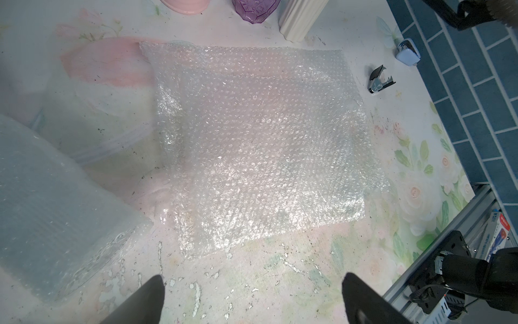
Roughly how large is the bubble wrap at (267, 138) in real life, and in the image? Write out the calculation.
True span ≈ 30.7 cm
Edge pixels: (252, 48), (283, 232)
Span in pixels = √((283 - 252)² + (232 - 48)²) = 187 px
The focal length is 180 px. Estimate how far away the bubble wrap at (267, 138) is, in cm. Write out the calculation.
Depth = focal length × true span / span in pixels = 180 × 30.7 / 187 = 29.6 cm
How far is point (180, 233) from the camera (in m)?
0.248
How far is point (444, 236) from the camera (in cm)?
42.1
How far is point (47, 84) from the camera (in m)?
0.227
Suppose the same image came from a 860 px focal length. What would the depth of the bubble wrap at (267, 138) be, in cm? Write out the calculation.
Depth = focal length × true span / span in pixels = 860 × 30.7 / 187 = 141.2 cm
